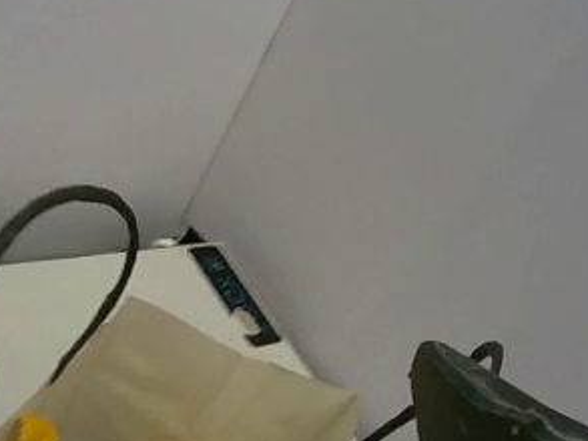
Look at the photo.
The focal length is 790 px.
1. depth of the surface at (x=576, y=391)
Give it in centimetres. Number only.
48.2
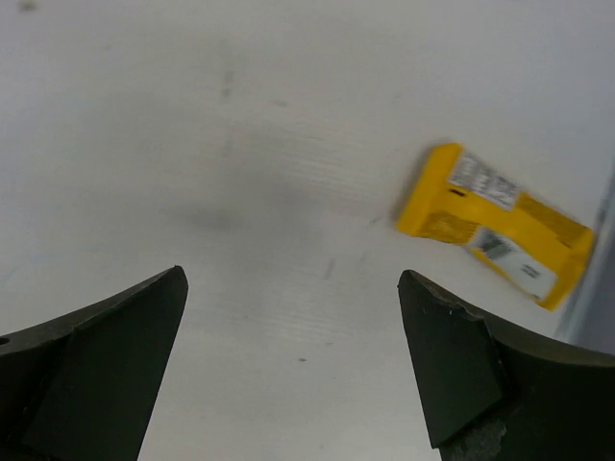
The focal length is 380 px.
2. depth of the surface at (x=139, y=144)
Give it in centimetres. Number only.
22.4
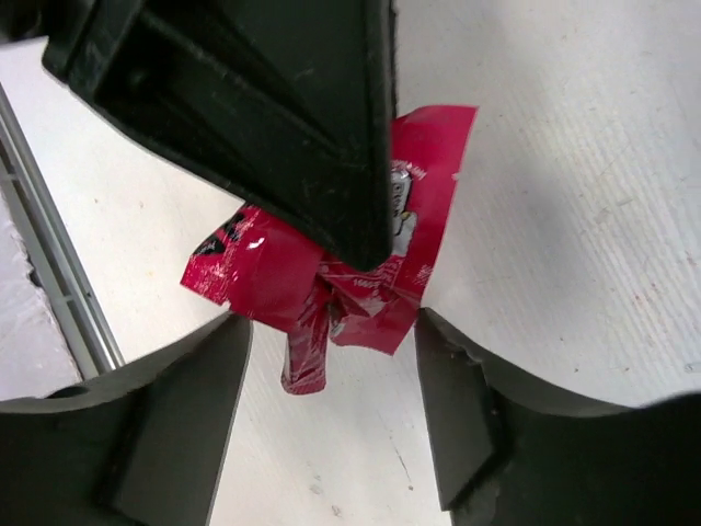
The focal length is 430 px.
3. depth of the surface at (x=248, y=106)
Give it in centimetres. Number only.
9.0
